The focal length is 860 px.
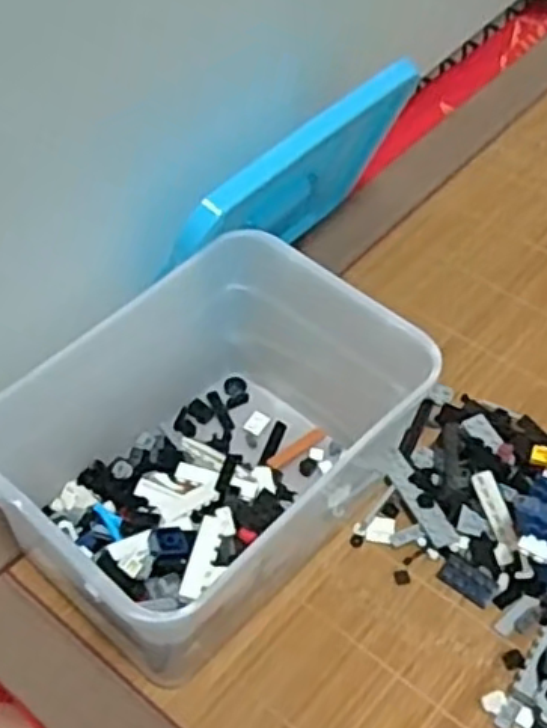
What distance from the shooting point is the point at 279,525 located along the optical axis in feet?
1.28

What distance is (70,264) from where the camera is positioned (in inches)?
21.04

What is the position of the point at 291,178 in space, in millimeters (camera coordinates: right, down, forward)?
(9, -118, 573)

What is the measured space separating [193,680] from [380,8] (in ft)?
1.62

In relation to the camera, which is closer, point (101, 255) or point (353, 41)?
point (101, 255)

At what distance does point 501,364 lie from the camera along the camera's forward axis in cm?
61.2

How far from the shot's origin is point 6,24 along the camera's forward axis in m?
0.45

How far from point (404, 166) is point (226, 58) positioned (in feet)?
0.77

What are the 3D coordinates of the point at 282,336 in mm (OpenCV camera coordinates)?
(4, -15, 547)

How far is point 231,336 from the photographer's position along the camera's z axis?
22.05 inches

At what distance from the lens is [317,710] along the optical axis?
442 mm

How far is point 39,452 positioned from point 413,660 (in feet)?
0.79

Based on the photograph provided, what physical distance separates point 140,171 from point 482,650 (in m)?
0.35

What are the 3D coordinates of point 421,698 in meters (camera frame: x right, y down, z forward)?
(0.077, 0.178, 0.449)

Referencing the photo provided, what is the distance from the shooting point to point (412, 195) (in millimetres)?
724

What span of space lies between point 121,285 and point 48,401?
119 mm

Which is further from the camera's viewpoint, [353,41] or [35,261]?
[353,41]

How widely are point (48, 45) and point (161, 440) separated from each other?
0.24 meters

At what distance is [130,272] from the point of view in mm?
562

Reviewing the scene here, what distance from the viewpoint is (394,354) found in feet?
1.55
